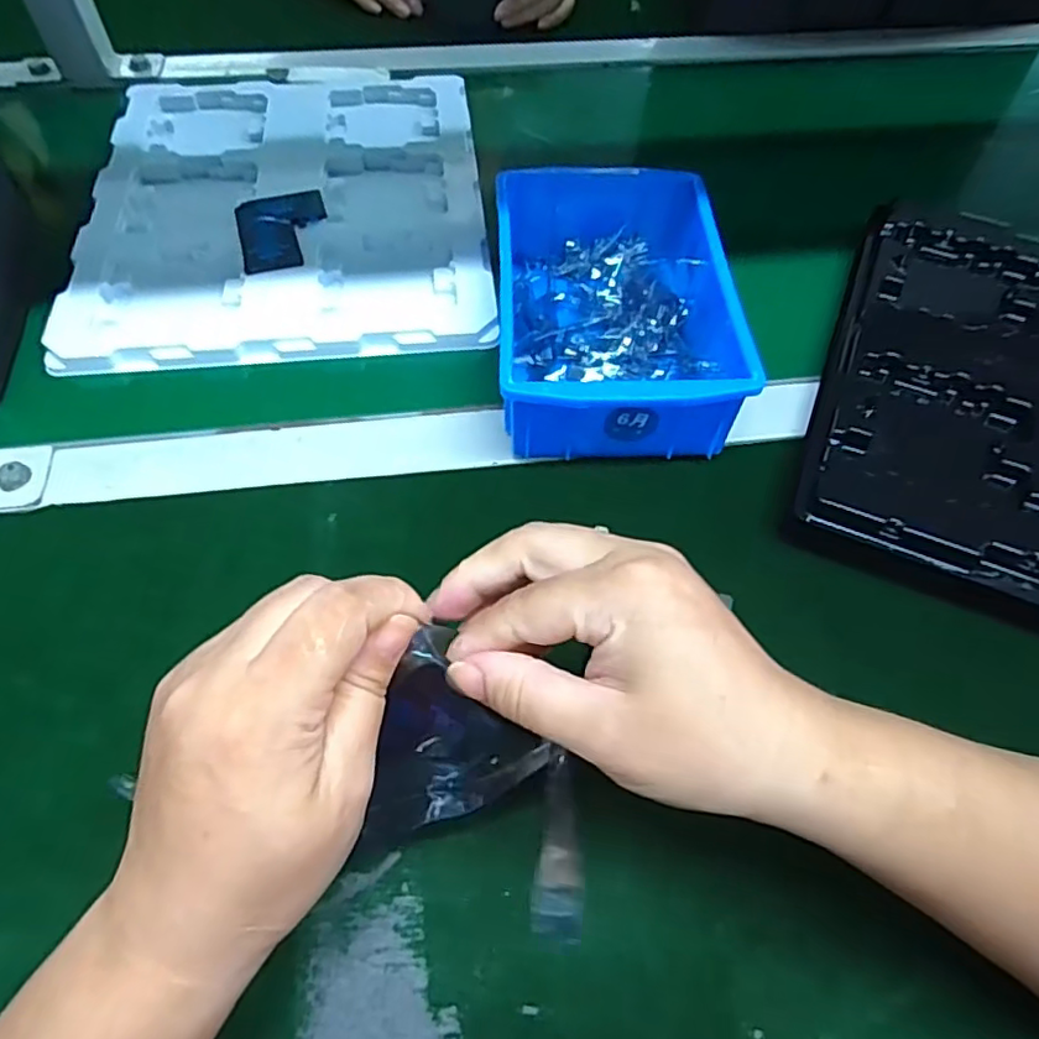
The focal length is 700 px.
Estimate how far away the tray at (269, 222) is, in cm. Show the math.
Edge pixels: (41, 337), (497, 307)
Physical size ≈ 33.6 cm
Size in the image = sqrt((497 - 41)^2 + (337 - 307)^2) = 457 px
Depth = focal length * physical size / size in the image = 700 * 33.6 / 457 = 51.5 cm
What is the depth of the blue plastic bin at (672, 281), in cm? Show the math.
Edge pixels: (630, 168), (630, 457)
Physical size ≈ 17.4 cm
Size in the image = 457 - 168 = 289 px
Depth = focal length * physical size / size in the image = 700 * 17.4 / 289 = 42.1 cm
